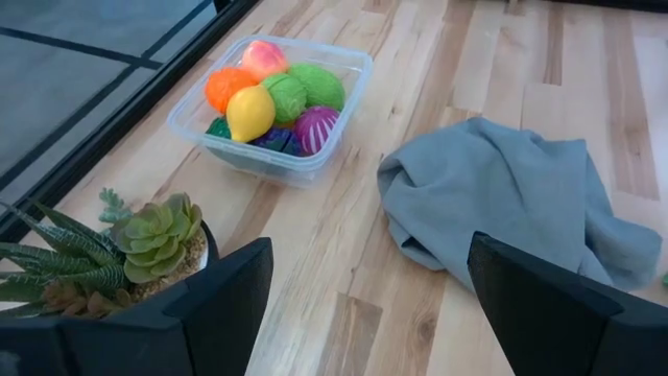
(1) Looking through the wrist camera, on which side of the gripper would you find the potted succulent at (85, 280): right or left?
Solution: left
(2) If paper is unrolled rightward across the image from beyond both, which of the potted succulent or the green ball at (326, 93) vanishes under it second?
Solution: the green ball
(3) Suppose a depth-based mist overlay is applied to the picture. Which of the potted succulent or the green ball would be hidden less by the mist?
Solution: the potted succulent
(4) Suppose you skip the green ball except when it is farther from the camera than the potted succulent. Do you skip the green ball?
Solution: no
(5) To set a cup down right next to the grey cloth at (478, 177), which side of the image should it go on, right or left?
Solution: right
